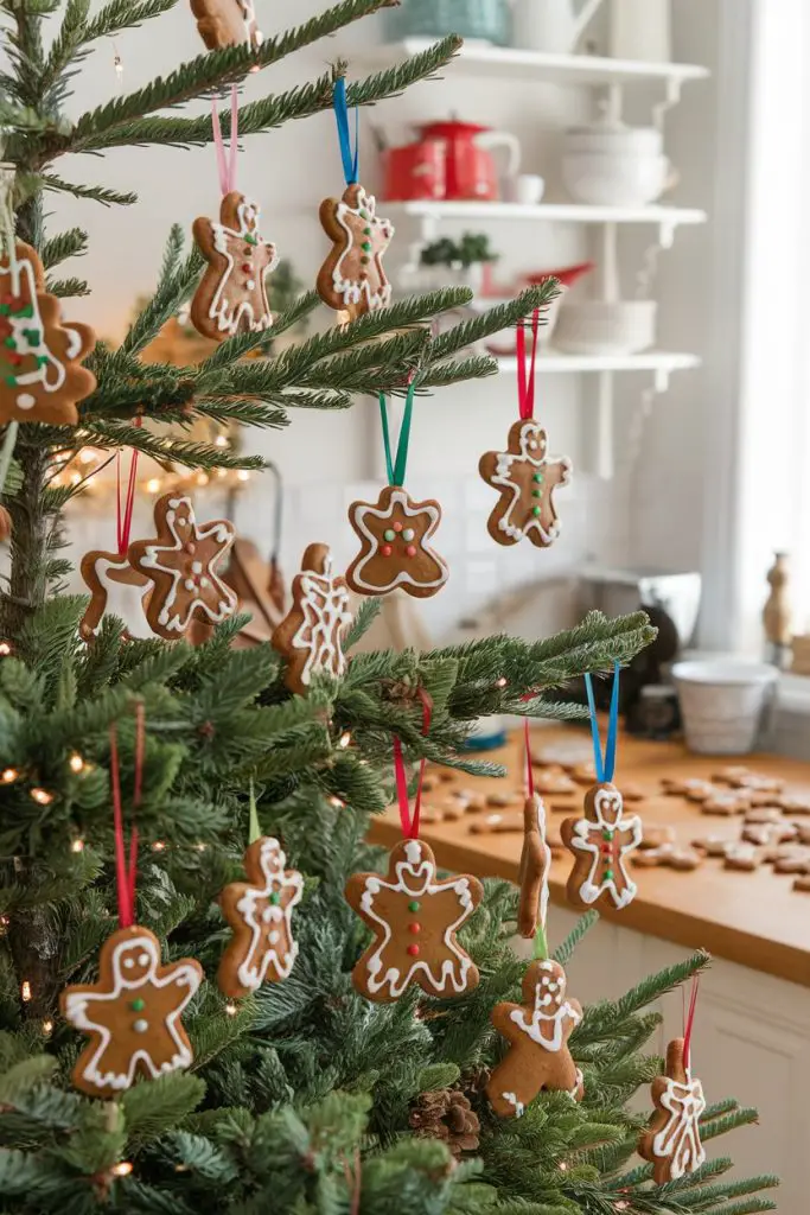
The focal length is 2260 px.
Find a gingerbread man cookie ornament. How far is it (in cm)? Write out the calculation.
Position in the image: (132, 1013)
Edge pixels: (104, 1096), (153, 933)
Size in the image = sqrt((153 - 104)^2 + (1096 - 933)^2) = 170 px
True size ≈ 8.7 cm
Depth = focal length * true size / size in the image = 2260 * 8.7 / 170 = 115.7 cm
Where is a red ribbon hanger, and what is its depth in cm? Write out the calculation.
Position in the image: (121, 859)
Edge pixels: (123, 927), (139, 704)
Size in the image = sqrt((139 - 123)^2 + (927 - 704)^2) = 224 px
True size ≈ 11.6 cm
Depth = focal length * true size / size in the image = 2260 * 11.6 / 224 = 117.0 cm
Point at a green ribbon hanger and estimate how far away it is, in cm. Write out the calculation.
Position in the image: (402, 440)
Edge pixels: (394, 484), (410, 385)
Size in the image = sqrt((410 - 394)^2 + (484 - 385)^2) = 100 px
True size ≈ 6.1 cm
Depth = focal length * true size / size in the image = 2260 * 6.1 / 100 = 137.9 cm
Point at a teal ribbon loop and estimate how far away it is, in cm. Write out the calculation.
Position in the image: (612, 729)
Edge pixels: (604, 782), (616, 662)
Size in the image = sqrt((616 - 604)^2 + (782 - 662)^2) = 121 px
True size ≈ 7.6 cm
Depth = focal length * true size / size in the image = 2260 * 7.6 / 121 = 142.0 cm
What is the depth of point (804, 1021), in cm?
209.1
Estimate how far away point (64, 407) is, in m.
1.164
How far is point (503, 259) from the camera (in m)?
3.021
